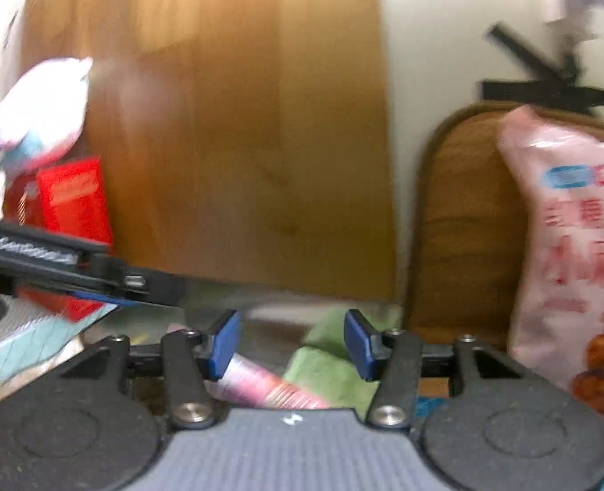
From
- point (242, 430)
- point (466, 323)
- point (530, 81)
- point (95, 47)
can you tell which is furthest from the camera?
point (95, 47)

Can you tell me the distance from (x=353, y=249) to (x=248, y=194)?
0.114 meters

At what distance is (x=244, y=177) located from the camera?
31.4 centimetres

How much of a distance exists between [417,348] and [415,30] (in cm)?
25.5

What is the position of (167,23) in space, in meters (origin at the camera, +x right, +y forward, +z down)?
(-0.145, 0.283, -0.243)

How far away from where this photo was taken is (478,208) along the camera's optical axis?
0.241 meters

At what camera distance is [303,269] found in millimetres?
337

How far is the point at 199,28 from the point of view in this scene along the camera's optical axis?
0.892 ft

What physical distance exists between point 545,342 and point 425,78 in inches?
8.69

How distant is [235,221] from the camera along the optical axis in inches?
13.42

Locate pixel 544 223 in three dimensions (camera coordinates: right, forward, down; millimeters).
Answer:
(165, 180, -14)

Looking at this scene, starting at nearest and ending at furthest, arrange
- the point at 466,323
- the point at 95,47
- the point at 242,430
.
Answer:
the point at 242,430 → the point at 466,323 → the point at 95,47

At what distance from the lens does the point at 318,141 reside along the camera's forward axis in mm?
270

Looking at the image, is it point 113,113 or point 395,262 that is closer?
point 395,262

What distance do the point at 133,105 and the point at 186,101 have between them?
0.298ft

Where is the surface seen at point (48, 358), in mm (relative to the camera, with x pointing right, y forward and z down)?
(-269, 264, 125)

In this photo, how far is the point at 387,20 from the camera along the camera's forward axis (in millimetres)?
220

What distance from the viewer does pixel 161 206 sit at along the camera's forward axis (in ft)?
1.221

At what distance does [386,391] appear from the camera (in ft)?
0.212

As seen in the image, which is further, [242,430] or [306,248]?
[306,248]

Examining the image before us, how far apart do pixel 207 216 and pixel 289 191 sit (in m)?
0.105

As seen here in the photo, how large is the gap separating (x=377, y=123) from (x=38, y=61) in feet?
1.968
